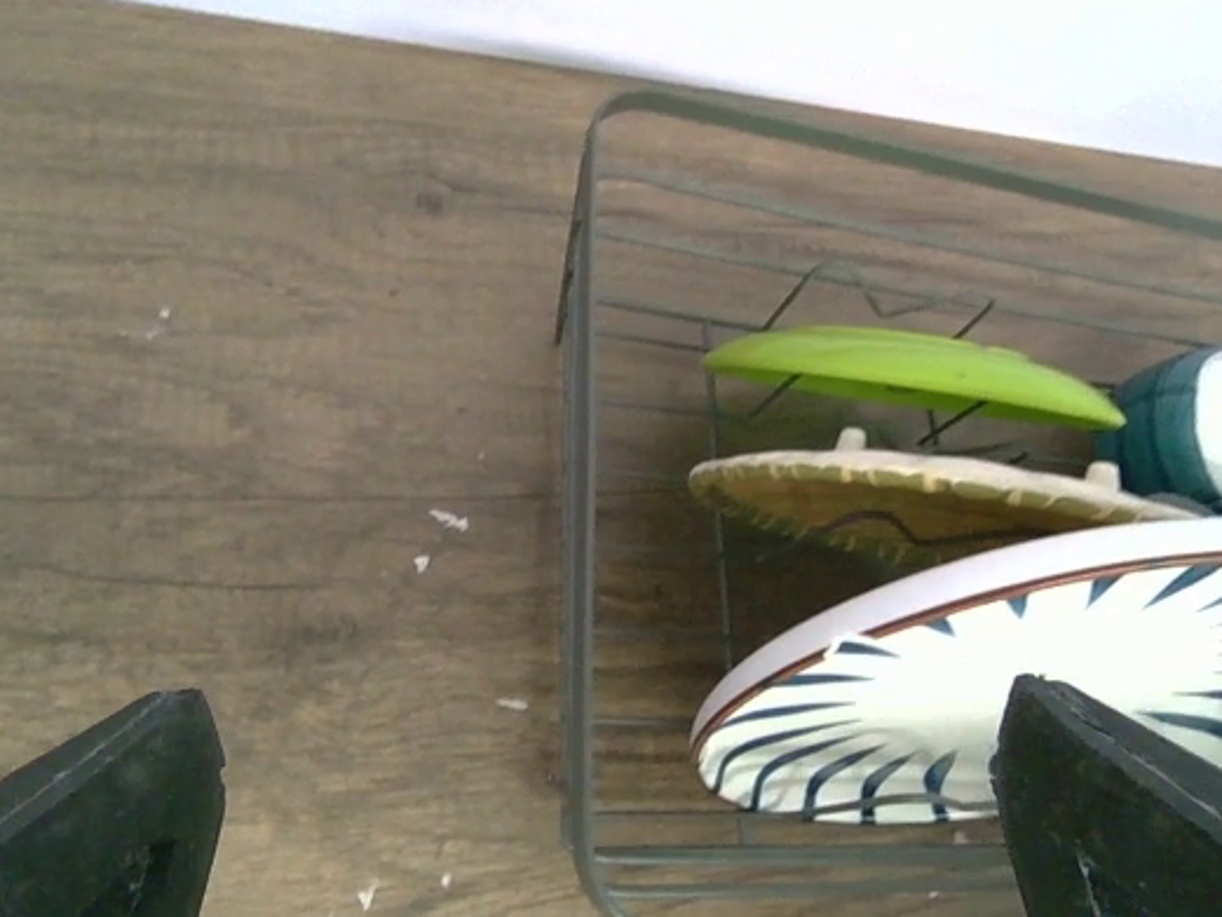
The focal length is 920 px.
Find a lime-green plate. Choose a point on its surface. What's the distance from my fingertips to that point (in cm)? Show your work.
Where the fingertips would meet: at (608, 741), depth ≈ 9.5 cm
Lime-green plate: at (871, 364), depth ≈ 28.1 cm
Ahead = object depth - fingertip depth = 28.1 - 9.5 = 18.6 cm
Right of the fingertips ≈ 8.1 cm
Down from the fingertips ≈ -4.8 cm
Straight-line distance = √(ahead² + right² + down²) = √(18.6² + 8.1² + (-4.8)²) = 20.8 cm
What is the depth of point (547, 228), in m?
0.41
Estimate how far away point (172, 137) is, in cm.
37.9
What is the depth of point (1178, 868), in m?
0.07
